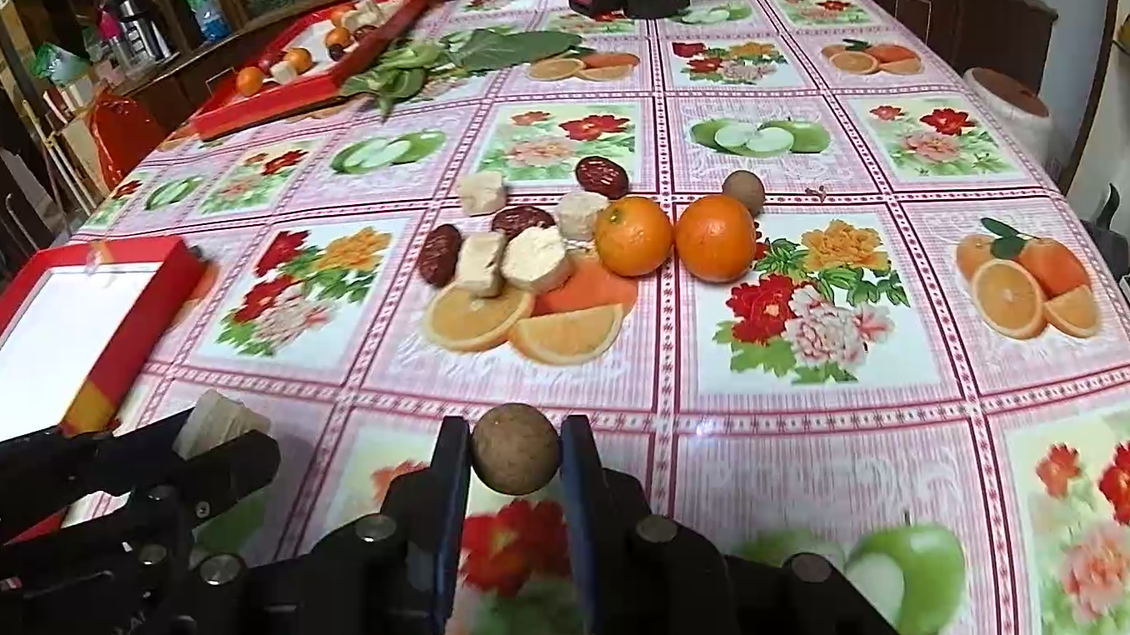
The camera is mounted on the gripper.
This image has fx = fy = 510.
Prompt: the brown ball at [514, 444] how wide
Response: 0.7 inches

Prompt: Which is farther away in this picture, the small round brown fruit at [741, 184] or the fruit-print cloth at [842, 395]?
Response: The small round brown fruit

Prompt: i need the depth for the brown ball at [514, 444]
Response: 4.2 inches

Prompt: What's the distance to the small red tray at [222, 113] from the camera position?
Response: 15.0 inches

